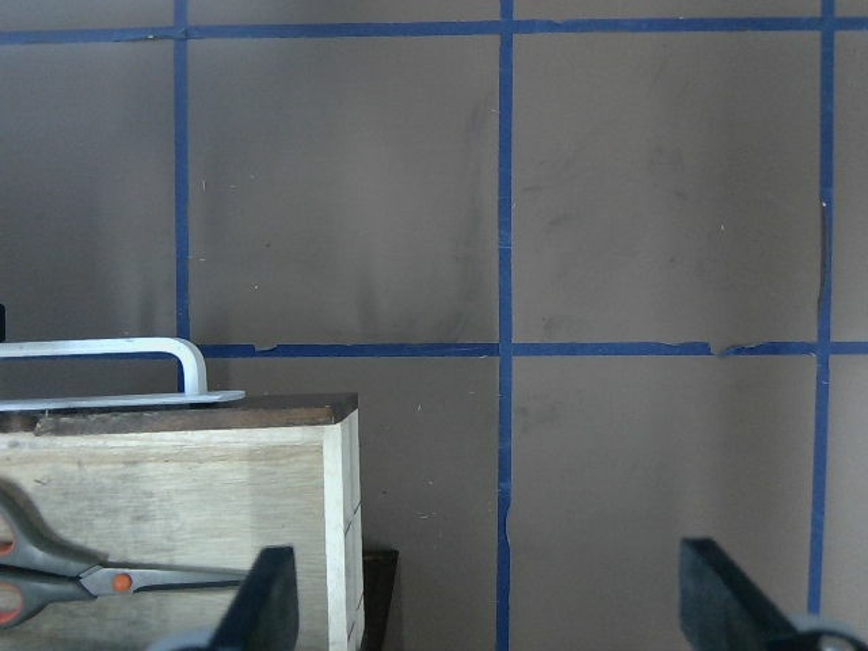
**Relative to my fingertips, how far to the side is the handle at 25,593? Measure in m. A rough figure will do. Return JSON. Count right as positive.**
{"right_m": -0.25}

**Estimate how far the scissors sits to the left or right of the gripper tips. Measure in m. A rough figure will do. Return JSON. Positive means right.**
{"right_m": -0.24}

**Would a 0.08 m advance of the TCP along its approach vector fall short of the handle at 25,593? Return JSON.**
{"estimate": true}

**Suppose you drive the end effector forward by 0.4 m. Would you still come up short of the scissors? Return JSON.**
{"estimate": false}

